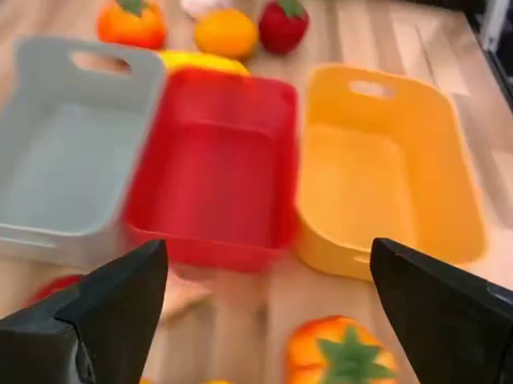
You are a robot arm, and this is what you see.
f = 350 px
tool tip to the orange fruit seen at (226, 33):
372mm.
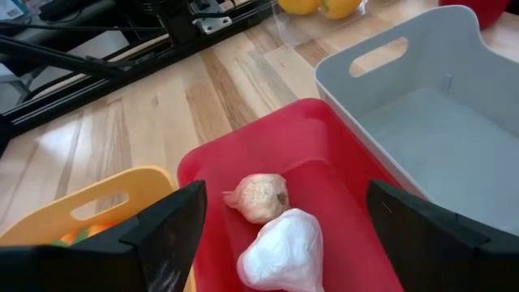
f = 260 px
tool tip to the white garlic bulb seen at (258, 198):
92mm.
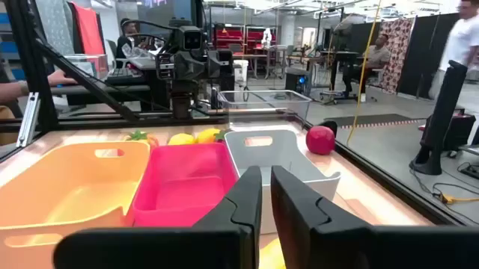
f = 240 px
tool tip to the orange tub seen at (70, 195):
397mm.
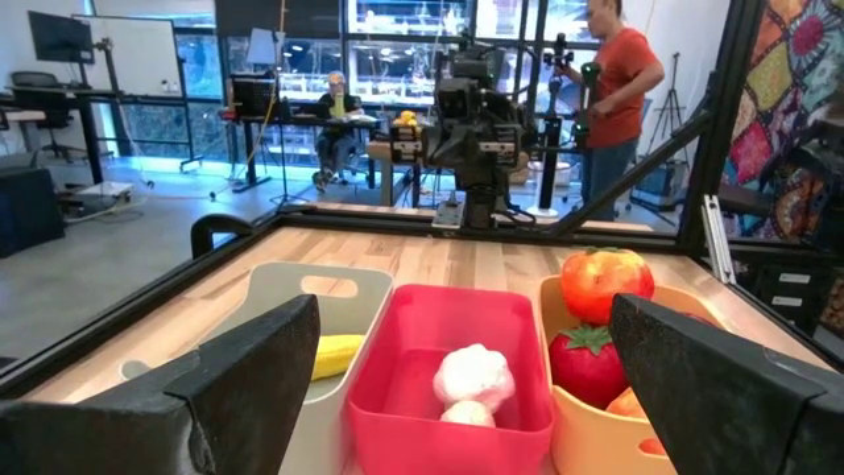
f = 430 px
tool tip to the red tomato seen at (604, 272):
266mm.
